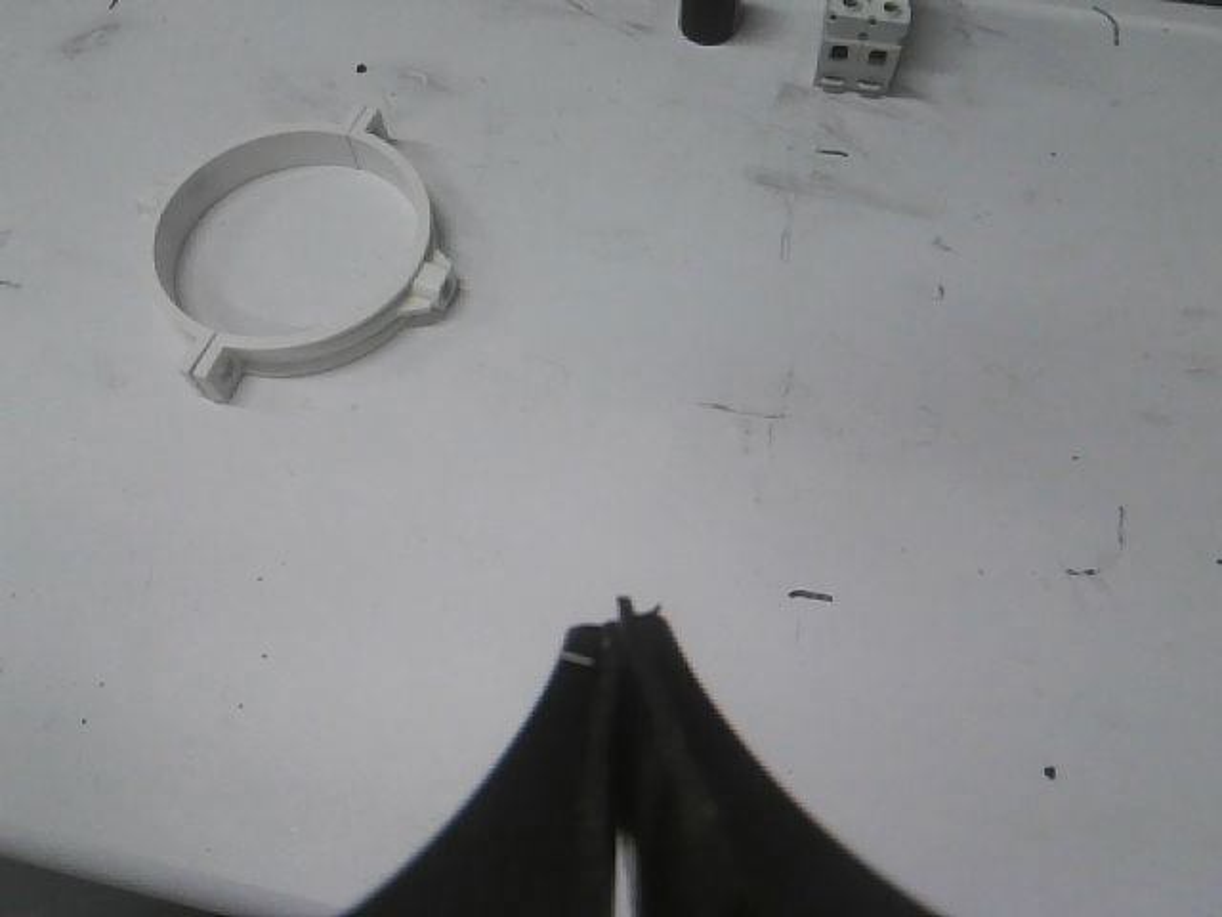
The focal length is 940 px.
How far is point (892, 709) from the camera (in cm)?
32.1
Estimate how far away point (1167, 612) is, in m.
0.34
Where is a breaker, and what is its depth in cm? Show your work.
Position in the image: (863, 29)
Edges: (822, 39), (900, 50)
Size in pixels = sqrt((900 - 822)^2 + (50 - 39)^2) = 79 px
Physical size ≈ 3.5 cm
Depth = focal length * physical size / size in pixels = 940 * 3.5 / 79 = 41.6 cm
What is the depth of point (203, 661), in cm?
33.4
